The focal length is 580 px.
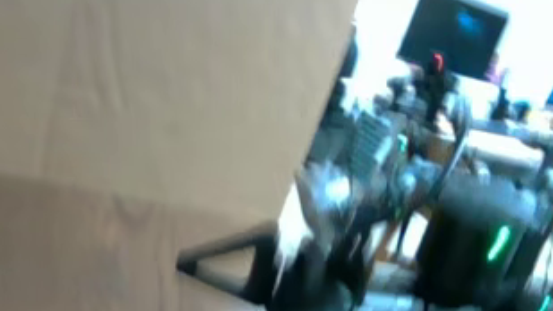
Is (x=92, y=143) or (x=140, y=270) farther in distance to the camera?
(x=92, y=143)

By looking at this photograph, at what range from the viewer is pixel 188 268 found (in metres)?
0.447

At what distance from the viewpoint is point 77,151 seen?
0.871 meters

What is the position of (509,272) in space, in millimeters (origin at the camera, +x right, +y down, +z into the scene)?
(152, 79, 405)

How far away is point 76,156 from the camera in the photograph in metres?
0.873

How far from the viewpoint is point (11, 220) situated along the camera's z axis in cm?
75.0

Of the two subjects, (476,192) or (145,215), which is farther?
(145,215)

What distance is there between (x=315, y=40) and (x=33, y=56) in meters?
0.421

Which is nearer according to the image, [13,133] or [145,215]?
[13,133]

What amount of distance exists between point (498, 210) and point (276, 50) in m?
0.575

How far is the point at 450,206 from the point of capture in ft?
1.287

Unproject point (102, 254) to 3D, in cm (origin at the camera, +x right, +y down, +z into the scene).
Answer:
(-23.4, 13.3, 75.2)

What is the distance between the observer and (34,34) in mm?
792

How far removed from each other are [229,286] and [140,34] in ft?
1.685

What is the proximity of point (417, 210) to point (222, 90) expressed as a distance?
0.560m

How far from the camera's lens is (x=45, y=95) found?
825 millimetres

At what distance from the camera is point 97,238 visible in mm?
792

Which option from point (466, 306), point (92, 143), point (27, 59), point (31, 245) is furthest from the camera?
point (92, 143)

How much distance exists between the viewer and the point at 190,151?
0.929 m

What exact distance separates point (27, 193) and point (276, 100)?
41.4 centimetres

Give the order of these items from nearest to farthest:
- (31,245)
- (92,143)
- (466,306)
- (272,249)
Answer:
1. (466,306)
2. (272,249)
3. (31,245)
4. (92,143)

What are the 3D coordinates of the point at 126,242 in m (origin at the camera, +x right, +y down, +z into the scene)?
(-0.217, 0.124, 0.809)

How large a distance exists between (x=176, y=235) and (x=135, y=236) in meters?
0.072
